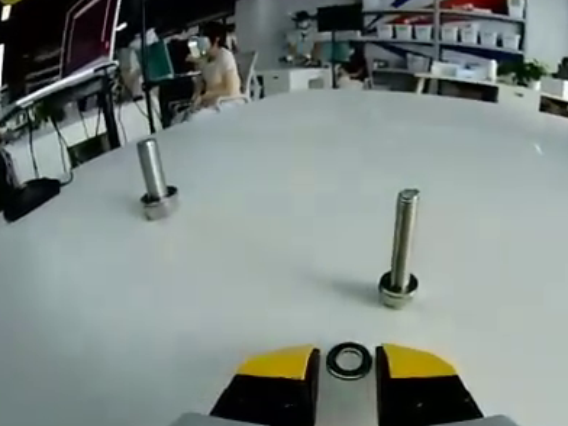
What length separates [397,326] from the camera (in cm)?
13.2

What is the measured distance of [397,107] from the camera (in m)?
0.668

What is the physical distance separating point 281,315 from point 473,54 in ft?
14.958

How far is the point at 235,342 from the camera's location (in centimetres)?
13.6

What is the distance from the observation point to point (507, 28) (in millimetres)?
2778

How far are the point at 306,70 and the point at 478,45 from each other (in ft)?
8.083

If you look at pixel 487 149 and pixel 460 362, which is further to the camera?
pixel 487 149

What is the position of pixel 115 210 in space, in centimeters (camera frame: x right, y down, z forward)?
(-18.0, -0.2, 28.8)

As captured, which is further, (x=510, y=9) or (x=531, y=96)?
(x=510, y=9)

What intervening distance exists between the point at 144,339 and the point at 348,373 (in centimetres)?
10.4

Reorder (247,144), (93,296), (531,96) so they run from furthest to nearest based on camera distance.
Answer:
(531,96), (247,144), (93,296)

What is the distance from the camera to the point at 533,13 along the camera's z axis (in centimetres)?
242.9

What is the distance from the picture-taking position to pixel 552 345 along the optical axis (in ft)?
0.311

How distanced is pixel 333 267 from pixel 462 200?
0.145m

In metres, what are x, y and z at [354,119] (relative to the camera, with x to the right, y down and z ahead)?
(0.132, -0.182, 0.562)

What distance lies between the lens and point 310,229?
22.0 cm

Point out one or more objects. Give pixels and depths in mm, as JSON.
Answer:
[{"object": "small metal washer", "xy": [348, 361], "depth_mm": 119}, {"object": "white table", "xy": [546, 303], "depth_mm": 118}, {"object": "threaded stud", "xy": [400, 248], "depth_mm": 129}]

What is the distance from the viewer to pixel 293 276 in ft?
0.576
